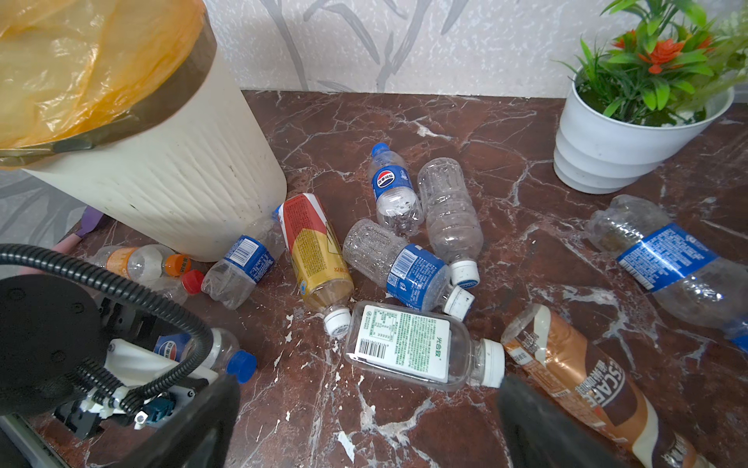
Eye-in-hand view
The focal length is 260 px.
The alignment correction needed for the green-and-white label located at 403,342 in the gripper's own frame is 1.7 inches to the right and 5.1 inches down.
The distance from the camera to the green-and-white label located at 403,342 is 10.8 inches.
